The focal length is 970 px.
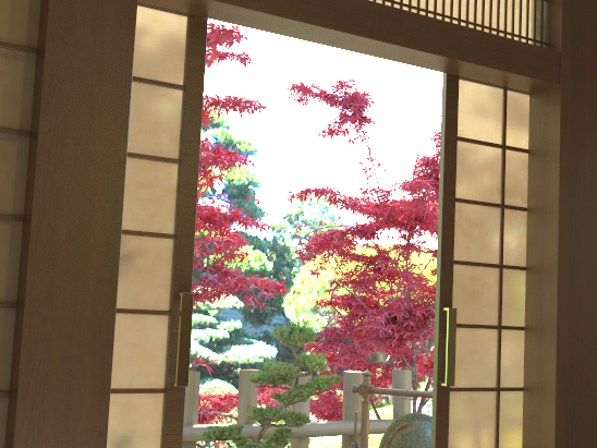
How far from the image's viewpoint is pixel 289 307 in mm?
10181

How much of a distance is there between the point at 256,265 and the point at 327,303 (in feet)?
6.03

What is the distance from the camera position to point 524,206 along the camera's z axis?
4.00 metres

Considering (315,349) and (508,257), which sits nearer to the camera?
(508,257)

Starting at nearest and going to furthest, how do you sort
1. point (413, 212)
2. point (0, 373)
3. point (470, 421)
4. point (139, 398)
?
point (0, 373)
point (139, 398)
point (470, 421)
point (413, 212)

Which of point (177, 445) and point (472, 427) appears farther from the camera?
point (472, 427)

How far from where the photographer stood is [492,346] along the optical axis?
387 centimetres

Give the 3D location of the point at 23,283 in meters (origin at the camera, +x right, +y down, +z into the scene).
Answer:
(-0.77, 0.17, 2.83)

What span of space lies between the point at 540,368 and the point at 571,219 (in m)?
0.62

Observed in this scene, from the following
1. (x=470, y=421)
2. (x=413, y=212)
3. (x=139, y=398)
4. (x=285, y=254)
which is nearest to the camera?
(x=139, y=398)

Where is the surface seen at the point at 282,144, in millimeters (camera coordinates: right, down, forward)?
(-161, -843, 10323)

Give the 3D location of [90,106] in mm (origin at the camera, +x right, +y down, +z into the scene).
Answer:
(-606, -346, 2924)

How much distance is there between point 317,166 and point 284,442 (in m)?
5.22

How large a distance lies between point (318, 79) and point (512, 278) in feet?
22.4

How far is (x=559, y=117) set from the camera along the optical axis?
387cm

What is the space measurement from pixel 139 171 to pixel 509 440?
6.07 feet

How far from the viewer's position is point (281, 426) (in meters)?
5.56

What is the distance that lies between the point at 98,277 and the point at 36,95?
22.0 inches

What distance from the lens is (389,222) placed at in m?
7.87

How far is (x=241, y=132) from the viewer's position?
10.2 m

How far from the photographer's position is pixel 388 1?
360cm

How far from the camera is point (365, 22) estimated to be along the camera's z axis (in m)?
3.43

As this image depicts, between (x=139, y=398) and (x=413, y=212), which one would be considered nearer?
(x=139, y=398)
